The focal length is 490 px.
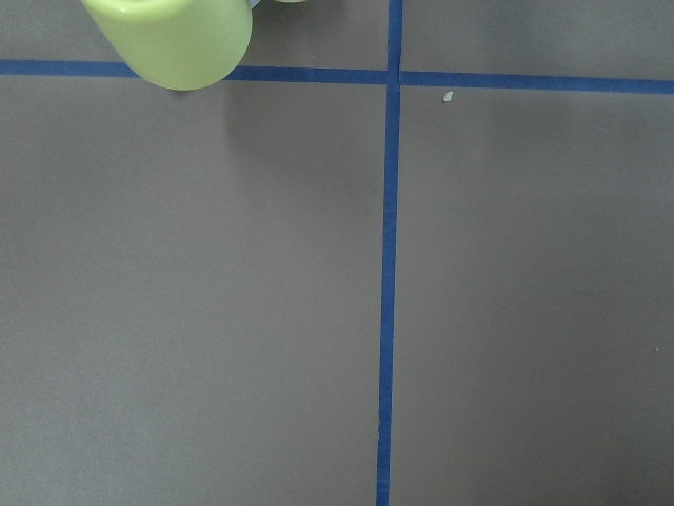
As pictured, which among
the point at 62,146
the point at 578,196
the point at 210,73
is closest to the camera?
the point at 210,73

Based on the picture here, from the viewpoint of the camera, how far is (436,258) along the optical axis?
0.36 meters

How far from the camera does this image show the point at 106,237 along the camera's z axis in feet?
1.14

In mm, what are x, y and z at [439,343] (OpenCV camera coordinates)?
(76, 65, 367)

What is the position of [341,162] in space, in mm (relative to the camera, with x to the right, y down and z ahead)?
(3, -66, 349)

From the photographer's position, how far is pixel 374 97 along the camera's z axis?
345mm

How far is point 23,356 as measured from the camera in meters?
0.35

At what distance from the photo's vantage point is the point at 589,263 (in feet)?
1.20

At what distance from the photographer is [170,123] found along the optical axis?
1.115 feet

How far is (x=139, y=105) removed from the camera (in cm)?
33.8

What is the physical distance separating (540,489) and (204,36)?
1.288 ft

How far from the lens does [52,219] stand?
0.34 m

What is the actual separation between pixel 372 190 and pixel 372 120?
4.9 centimetres

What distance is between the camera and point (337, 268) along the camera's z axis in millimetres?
357

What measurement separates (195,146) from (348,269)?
138 millimetres

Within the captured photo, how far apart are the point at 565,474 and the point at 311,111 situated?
0.34 m

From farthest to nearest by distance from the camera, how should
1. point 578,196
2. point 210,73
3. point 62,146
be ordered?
point 578,196
point 62,146
point 210,73

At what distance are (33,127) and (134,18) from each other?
196 millimetres

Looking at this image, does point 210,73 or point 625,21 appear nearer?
point 210,73

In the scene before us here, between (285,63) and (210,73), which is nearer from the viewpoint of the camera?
(210,73)

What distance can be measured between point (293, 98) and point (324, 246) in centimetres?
10.6

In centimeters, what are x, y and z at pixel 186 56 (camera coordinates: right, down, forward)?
(-6.9, -9.2, 22.5)
